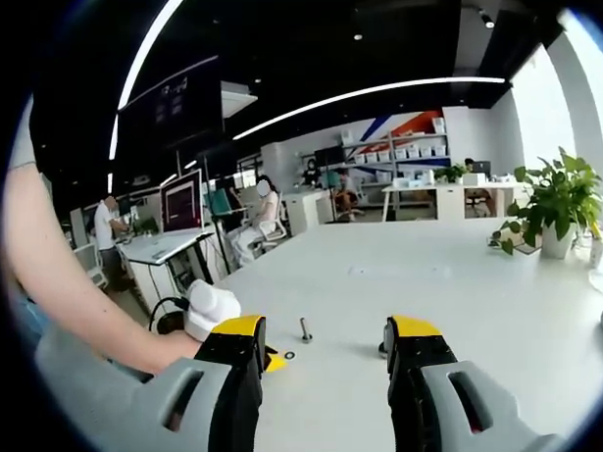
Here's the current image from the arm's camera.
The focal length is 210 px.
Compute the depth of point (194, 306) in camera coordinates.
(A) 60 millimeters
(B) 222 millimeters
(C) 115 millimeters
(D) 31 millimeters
(B)
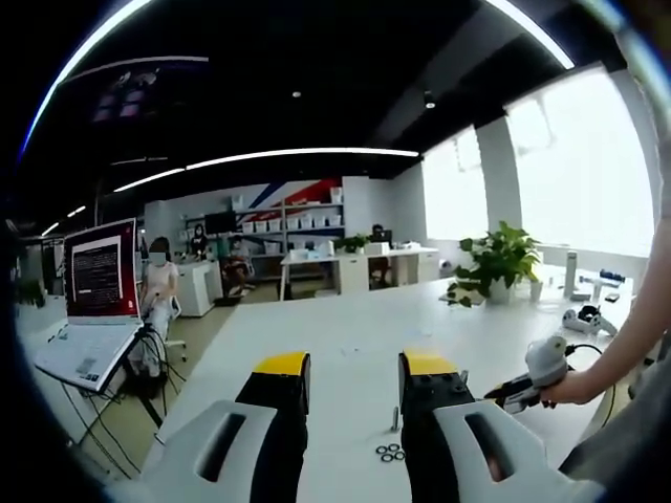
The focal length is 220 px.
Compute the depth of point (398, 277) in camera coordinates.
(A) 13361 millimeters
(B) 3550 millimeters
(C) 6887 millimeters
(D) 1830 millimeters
(B)
